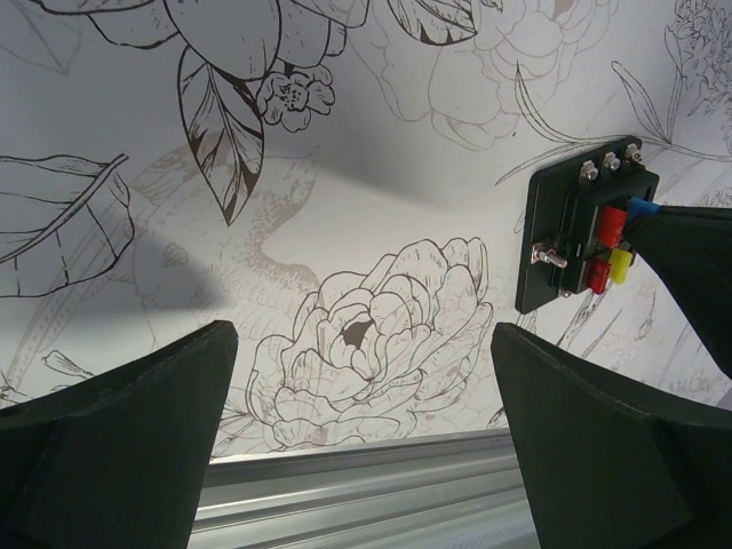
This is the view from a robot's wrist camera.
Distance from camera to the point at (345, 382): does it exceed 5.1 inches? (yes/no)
yes
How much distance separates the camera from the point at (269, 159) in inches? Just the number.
5.6
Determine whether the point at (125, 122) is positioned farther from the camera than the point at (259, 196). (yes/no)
no
